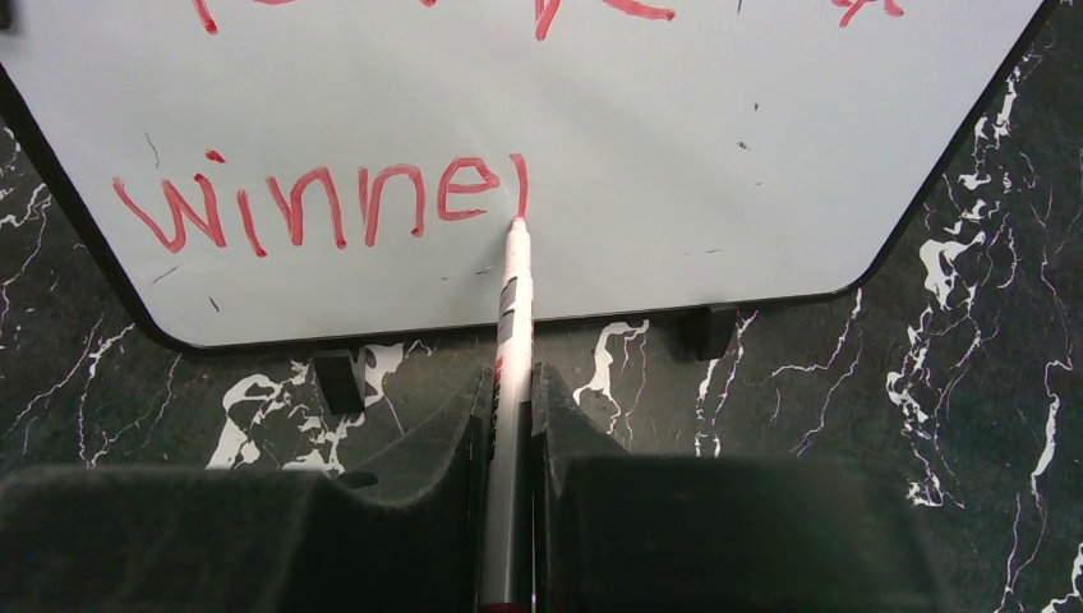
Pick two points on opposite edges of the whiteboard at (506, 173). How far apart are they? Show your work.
Physical size ~ 28.3 cm
Edge pixels: (67, 173), (929, 173)
Size in the image = 929 - 67 = 862 px
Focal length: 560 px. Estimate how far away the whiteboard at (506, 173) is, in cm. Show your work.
Depth = focal length * physical size / size in the image = 560 * 28.3 / 862 = 18.4 cm
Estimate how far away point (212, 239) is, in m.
0.173
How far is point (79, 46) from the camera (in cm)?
12.9
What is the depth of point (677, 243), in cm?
20.4
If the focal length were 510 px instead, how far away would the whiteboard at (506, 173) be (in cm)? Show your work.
Depth = focal length * physical size / size in the image = 510 * 28.3 / 862 = 16.7 cm
